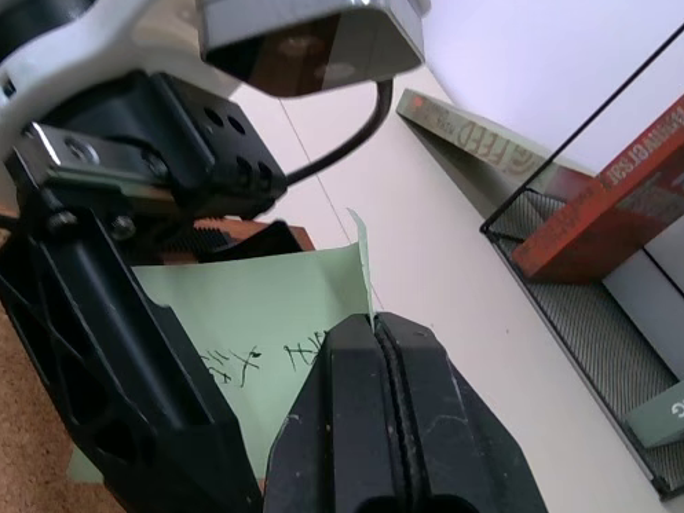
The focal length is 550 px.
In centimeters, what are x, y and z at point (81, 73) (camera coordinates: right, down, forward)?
(-5.4, -3.8, 11.1)

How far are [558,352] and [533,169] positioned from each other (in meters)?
0.20

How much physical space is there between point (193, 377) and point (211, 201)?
0.150 feet

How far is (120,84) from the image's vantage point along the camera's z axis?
0.12 meters

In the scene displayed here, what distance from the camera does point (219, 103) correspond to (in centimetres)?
13.7

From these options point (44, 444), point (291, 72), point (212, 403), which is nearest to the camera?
point (212, 403)

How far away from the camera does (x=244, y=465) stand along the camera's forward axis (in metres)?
0.09

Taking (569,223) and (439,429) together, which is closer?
(439,429)

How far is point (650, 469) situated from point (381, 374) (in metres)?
0.46

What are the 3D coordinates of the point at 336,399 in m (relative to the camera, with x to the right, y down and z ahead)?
(-0.001, 0.018, 0.066)

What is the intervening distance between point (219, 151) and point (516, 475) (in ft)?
0.29

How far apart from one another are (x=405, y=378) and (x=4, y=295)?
0.271 ft

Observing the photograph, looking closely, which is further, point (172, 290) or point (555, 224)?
point (555, 224)

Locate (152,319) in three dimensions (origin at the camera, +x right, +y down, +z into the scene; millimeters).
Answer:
(-35, 12, 98)

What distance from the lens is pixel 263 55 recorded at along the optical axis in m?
0.11

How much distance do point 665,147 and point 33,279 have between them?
463 millimetres

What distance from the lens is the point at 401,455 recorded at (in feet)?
0.20

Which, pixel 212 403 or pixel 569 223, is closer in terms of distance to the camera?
pixel 212 403

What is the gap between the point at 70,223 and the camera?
9.9cm

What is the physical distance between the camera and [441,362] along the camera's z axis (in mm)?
75

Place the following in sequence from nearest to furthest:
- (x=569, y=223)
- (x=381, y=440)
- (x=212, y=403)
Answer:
(x=381, y=440) < (x=212, y=403) < (x=569, y=223)

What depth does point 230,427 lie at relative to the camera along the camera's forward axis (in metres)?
0.09

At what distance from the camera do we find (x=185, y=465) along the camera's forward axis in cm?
8.5
